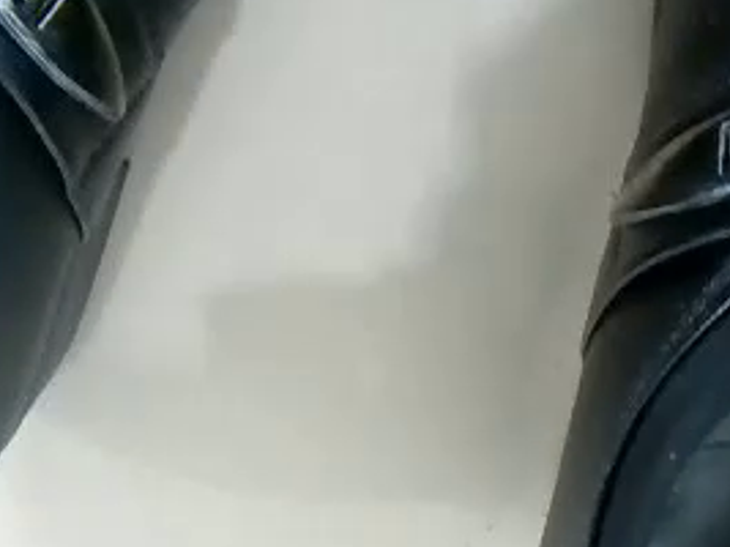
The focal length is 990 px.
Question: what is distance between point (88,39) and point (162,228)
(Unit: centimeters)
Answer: It's about 7.8 cm.

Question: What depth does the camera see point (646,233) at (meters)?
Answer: Point (646,233) sits about 0.131 m away.

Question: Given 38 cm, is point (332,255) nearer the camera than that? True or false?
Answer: true

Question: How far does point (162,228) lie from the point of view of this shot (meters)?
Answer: Point (162,228) sits about 0.209 m away.

